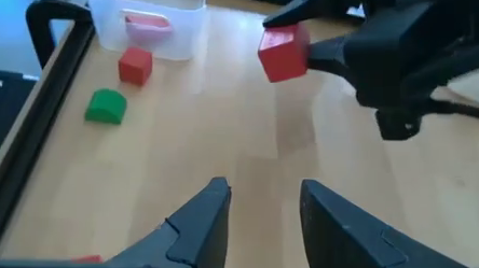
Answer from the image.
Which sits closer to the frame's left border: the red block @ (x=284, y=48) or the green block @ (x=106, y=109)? The green block.
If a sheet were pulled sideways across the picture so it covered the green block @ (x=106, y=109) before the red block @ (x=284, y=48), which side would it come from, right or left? Left.
